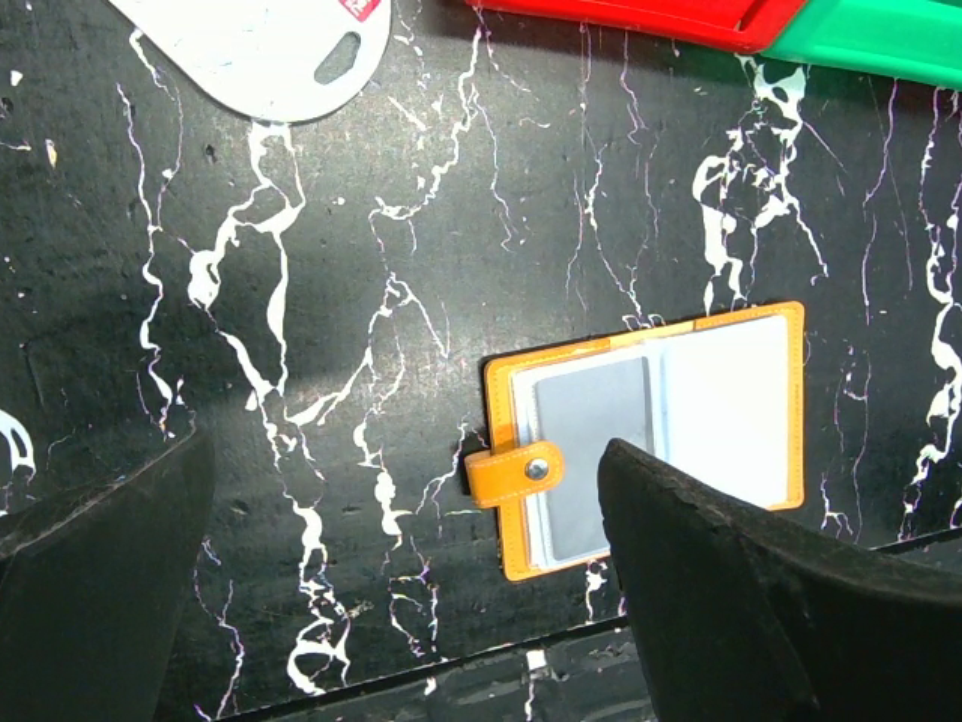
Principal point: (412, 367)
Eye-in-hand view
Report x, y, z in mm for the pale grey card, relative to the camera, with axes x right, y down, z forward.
(79, 15, 281)
